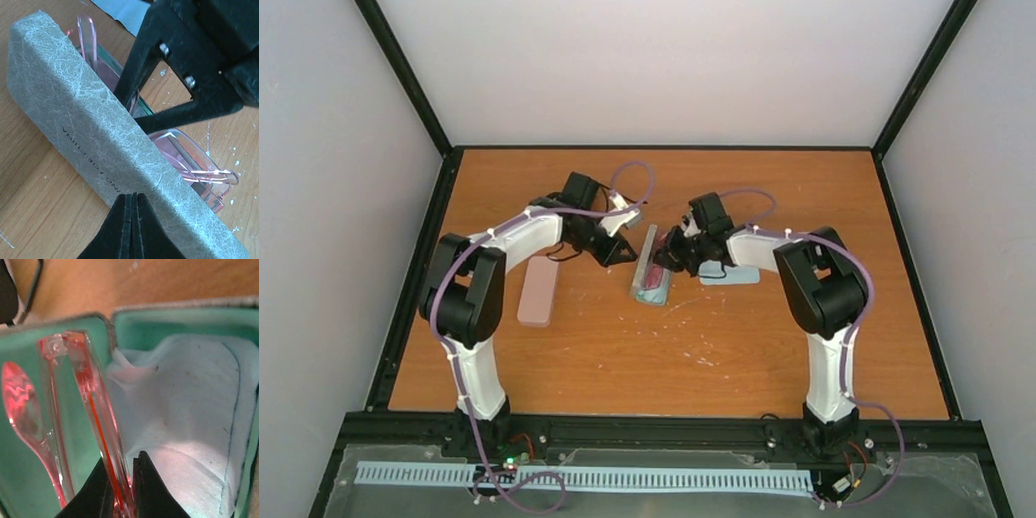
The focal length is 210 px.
How far into the scene is the point at 236,334, counting from the camera in inches? Round it.
3
What's the depth of the point at 222,358 in this frame in inches? Round it.
3
Depth to the point at 211,365, please. Use inches. Round it.
3
Depth reading at the point at 225,323 in inches? Round it.
3
how far away is the point at 249,361 from the camera in this shot
Use inches. Round it.
3
Would the point at 236,267 be more than 4in from the camera in this shot? (Y/N)
N
what is distance of the point at 224,286 to the camera
Use inches. Round it.
3
How far would I have to move to get from the point at 249,361 to the point at 236,267 in a straight line in inches? Round it.
1
